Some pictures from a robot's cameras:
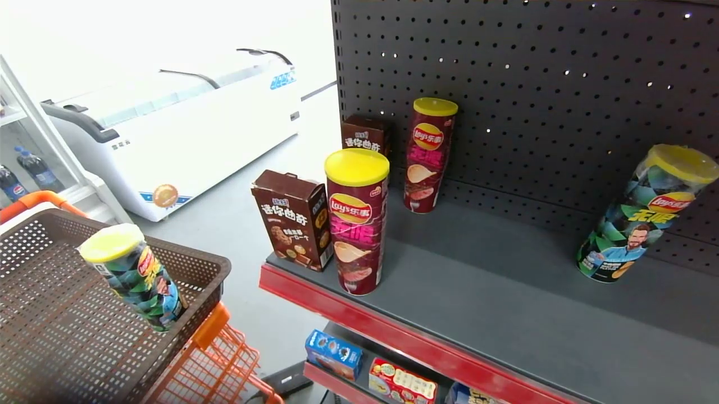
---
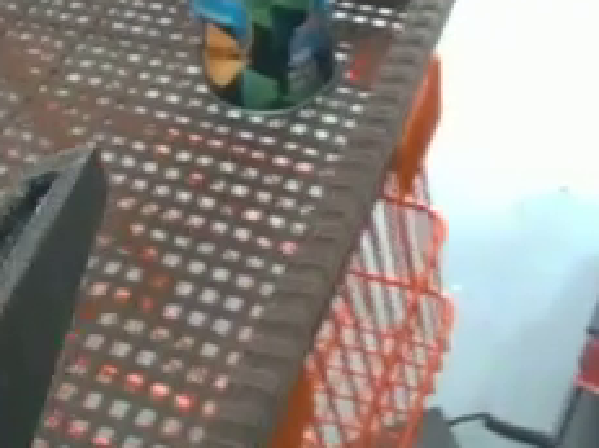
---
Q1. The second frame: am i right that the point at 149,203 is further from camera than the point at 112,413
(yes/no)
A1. yes

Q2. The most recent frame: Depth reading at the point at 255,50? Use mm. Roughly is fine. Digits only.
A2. 373

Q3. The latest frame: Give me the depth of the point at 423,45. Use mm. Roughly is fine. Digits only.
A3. 322

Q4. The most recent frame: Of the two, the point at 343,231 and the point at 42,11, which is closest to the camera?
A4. point at 343,231

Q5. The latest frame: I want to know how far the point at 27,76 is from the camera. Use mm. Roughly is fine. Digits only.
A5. 438

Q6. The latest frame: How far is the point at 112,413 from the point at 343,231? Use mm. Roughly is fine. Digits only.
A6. 116

